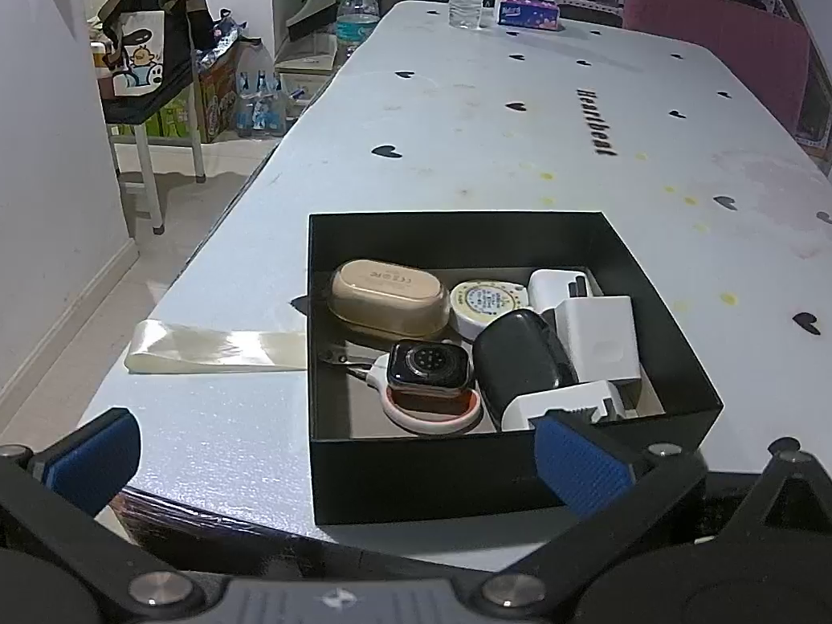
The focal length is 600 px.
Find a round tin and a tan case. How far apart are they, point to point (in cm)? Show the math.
Round tin: at (488, 303), depth ~ 37.2 cm
Tan case: at (389, 299), depth ~ 34.8 cm
Difference in the image plane ~ 6.5 cm
Depth difference = 37.2 - 34.8 = 2.4 cm
Straight-line distance = sqrt(difference in the image plane**2 + depth difference**2) = sqrt(6.5**2 + 2.4**2) = 6.9 cm
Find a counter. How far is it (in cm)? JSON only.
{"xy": [500, 139], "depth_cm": 62.1}
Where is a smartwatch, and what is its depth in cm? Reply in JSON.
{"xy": [430, 368], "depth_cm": 32.5}
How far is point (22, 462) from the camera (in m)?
0.090
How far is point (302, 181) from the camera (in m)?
0.546
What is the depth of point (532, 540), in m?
0.260
